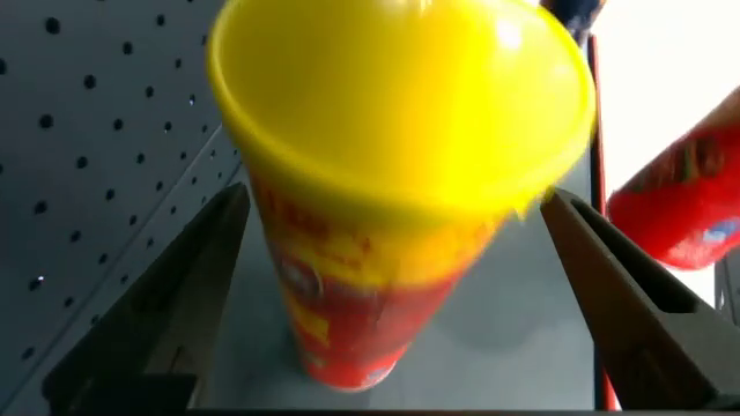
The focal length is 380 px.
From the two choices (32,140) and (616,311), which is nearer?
(616,311)

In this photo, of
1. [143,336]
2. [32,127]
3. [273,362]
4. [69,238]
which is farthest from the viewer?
[273,362]

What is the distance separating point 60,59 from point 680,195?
0.978 feet

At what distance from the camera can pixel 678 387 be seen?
70 millimetres

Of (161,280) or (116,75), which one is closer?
(161,280)

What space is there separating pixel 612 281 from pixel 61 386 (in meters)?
0.111

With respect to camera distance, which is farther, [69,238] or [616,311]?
[69,238]

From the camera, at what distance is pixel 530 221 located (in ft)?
0.973

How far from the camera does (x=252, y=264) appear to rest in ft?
0.873

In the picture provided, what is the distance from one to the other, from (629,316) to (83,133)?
0.211m

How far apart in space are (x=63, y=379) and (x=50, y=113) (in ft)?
0.445

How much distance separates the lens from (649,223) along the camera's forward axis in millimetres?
221

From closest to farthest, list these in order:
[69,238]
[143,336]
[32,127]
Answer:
[143,336], [32,127], [69,238]

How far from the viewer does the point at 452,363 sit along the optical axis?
23.8 centimetres

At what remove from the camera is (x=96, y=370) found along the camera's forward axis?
0.213 ft

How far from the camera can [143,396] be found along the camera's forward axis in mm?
61

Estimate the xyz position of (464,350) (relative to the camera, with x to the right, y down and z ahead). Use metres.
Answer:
(0.061, 0.085, 0.243)

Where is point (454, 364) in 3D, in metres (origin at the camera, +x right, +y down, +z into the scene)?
(0.054, 0.092, 0.238)

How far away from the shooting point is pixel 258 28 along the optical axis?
0.066 metres

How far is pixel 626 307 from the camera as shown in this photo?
84 millimetres

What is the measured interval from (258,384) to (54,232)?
0.431 ft

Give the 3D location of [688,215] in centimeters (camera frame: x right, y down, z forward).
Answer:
(17.1, -0.1, 20.3)
